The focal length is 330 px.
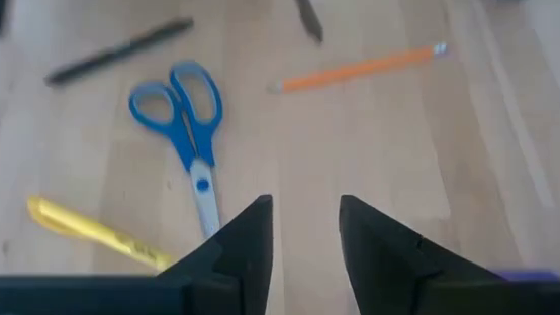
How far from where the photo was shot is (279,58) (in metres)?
0.32

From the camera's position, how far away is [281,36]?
330 millimetres

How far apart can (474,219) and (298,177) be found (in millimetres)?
150

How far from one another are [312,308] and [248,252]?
19.3cm

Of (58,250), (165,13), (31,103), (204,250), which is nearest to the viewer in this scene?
(204,250)

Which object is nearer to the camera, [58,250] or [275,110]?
[58,250]

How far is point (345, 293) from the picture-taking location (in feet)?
0.79

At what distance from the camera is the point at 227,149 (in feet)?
0.91

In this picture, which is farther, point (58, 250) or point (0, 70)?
point (0, 70)

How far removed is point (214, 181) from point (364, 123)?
0.14 metres

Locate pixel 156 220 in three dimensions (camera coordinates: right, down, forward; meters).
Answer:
(-0.096, 0.049, 0.251)

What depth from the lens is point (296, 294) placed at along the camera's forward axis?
239 mm

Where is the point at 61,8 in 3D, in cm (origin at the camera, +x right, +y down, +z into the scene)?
(-21.9, -14.9, 32.4)

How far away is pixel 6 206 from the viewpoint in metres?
0.25

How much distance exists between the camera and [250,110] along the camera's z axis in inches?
11.61

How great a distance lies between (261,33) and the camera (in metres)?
0.33

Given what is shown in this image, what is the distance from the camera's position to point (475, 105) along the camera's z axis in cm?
31.7

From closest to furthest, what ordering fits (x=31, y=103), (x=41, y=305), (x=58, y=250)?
(x=41, y=305), (x=58, y=250), (x=31, y=103)

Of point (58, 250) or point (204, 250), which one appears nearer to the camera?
point (204, 250)

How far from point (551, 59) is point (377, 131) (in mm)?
218

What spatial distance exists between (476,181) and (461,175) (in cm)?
1.4

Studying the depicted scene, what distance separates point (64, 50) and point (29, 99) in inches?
2.22

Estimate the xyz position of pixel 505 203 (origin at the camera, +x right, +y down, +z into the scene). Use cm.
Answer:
(19.3, 3.9, 28.0)
